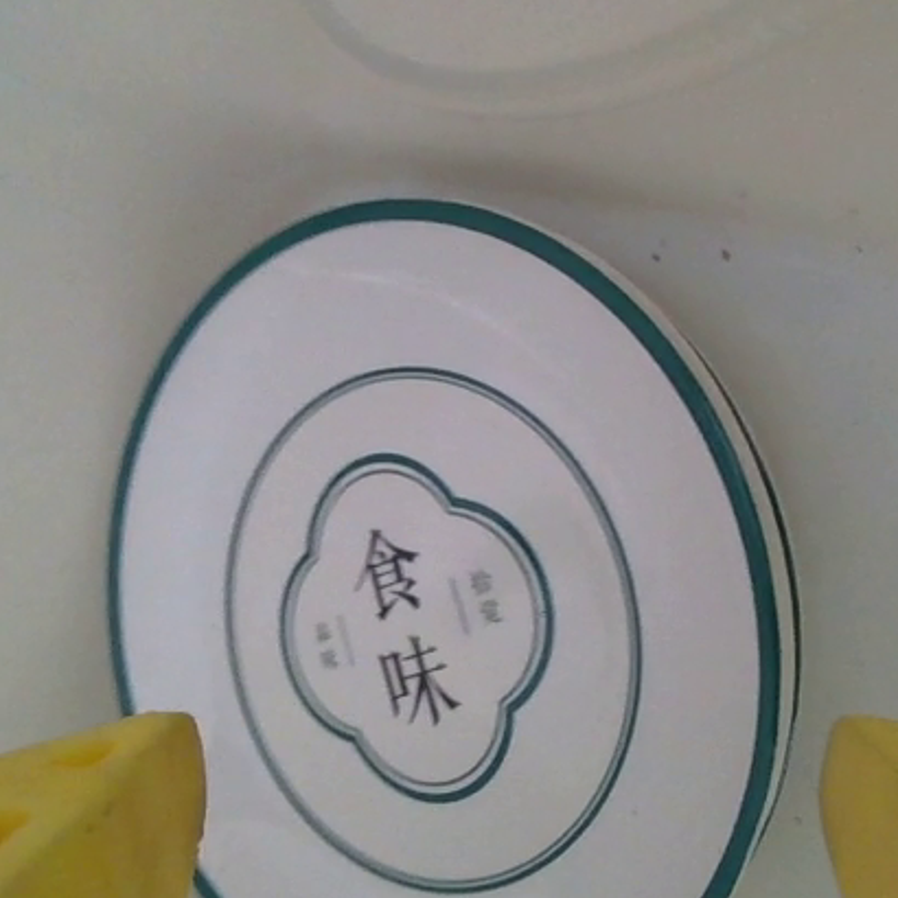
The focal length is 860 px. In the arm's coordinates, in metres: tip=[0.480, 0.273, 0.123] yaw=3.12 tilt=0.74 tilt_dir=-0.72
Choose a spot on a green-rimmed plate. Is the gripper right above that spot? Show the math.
Green-rimmed plate: at (450, 596)
Where the gripper would land: (735, 638)
Error right in the picture ≈ -0.062 m
Error up in the picture ≈ 0.001 m
Picture right, in the arm's axes = (cos(yaw), sin(yaw)) = (cos(3.12), sin(3.12)) = (-1.000, 0.022)
Picture up, in the arm's axes = (-sin(yaw), cos(yaw)) = (-0.022, -1.000)
Move = error right * picture right + error up * picture up = -0.062 * (-1.000, 0.022) + 0.001 * (-0.022, -1.000) = (0.062, -0.002) m
Goal = tip + move = (0.480, 0.273) + (0.062, -0.002) = (0.542, 0.271) m
Length of the move = sqrt(0.062^2 + (-0.002)^2) = 0.062 m
Lined up (within 0.02 m)? 0.062 >= 0.02, so no
